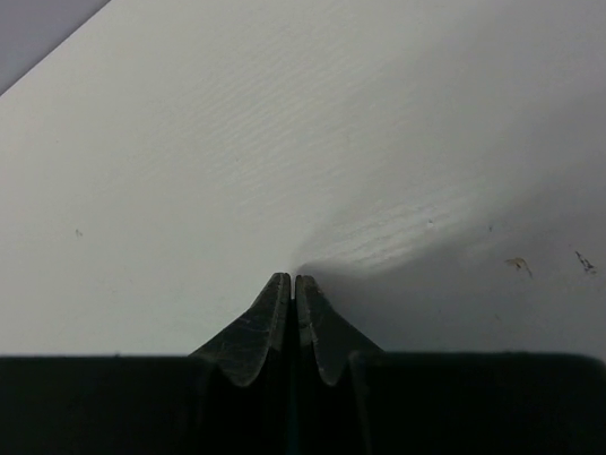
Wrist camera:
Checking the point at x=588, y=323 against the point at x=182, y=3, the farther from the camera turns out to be the point at x=182, y=3.
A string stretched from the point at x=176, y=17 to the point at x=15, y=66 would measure 3.8 in.
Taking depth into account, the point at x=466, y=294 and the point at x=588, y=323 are 1.2 in apart.
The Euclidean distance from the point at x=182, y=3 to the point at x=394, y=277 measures 5.2 in.
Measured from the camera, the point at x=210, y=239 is 6.5 in away.
